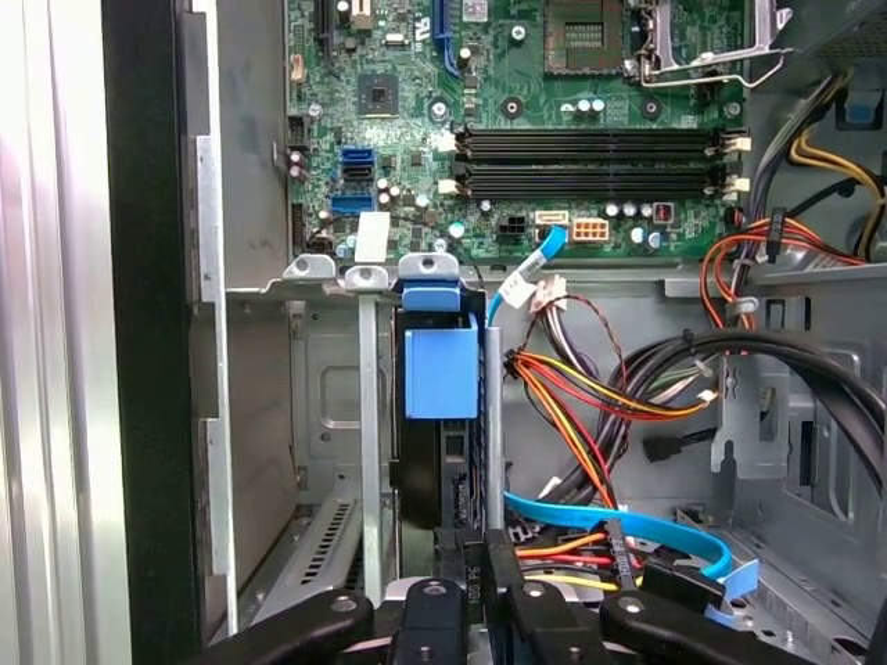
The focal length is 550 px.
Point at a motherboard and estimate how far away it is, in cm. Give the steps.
Pixel: (488, 123)
Edges: (288, 131), (740, 131)
Apparent size = 740 − 288 = 452 px
True size ≈ 23.6 cm
Depth = focal length × true size / apparent size = 550 × 23.6 / 452 = 28.7 cm
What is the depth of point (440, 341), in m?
0.16
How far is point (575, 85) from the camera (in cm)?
29.2
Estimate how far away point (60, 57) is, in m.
0.31
